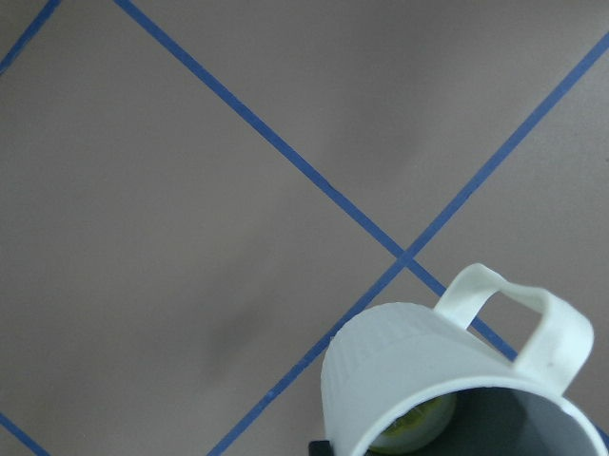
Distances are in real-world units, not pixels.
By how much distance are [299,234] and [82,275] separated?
214 millimetres

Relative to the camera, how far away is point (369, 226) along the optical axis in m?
0.406

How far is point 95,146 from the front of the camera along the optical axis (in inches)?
16.07

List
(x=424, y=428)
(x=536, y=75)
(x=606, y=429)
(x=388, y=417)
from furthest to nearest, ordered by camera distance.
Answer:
(x=606, y=429) → (x=536, y=75) → (x=424, y=428) → (x=388, y=417)

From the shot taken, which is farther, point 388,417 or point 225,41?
point 225,41

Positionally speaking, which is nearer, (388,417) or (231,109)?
(388,417)

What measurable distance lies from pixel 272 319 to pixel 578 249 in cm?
28.7

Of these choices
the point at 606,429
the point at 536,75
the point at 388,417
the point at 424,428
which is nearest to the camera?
the point at 388,417

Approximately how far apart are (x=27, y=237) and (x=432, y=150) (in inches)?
15.34

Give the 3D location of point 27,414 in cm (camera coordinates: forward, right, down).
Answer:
(45.4, -28.6, 19.0)

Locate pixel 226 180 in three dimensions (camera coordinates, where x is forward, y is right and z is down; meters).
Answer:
(0.407, -0.072, -0.046)

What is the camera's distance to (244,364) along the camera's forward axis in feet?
1.418

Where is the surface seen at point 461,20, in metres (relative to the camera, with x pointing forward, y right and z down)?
(0.375, 0.133, -0.179)

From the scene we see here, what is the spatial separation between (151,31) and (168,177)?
128 mm

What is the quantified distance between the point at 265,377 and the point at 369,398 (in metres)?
0.333

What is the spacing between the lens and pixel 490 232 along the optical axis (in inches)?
15.77

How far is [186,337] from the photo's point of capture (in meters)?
0.431

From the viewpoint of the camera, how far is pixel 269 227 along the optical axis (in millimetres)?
411

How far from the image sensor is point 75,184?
414 millimetres

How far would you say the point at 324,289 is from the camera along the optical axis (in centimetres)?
41.7

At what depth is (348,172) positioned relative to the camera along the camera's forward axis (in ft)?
1.311

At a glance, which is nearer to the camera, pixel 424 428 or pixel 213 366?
pixel 424 428

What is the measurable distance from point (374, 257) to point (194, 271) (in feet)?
0.558
